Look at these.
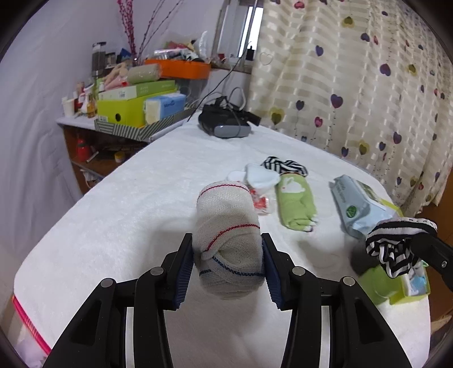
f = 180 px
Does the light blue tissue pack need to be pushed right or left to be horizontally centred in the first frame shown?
left
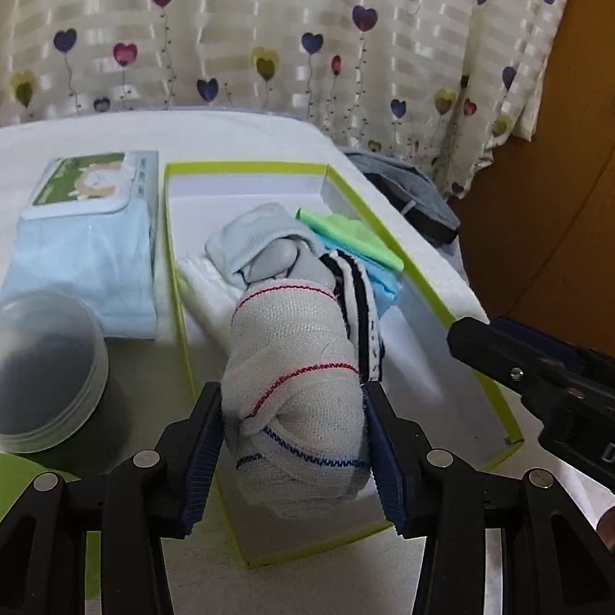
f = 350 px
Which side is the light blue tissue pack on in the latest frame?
left
